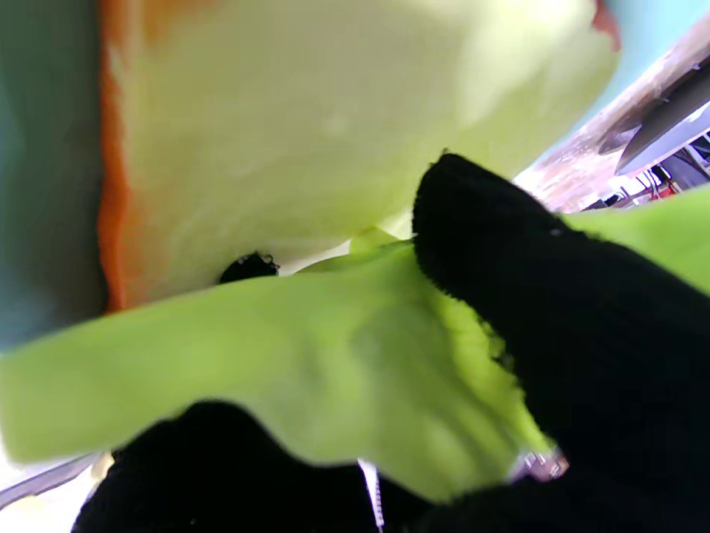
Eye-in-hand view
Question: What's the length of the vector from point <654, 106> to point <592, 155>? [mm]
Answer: Approx. 55 mm

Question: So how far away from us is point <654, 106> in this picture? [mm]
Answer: Approx. 265 mm

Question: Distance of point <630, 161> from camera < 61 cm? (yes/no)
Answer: Yes

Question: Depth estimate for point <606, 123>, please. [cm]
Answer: Approx. 25.0 cm

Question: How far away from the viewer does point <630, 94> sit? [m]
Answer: Approx. 0.221 m

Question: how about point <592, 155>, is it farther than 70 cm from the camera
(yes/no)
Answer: No

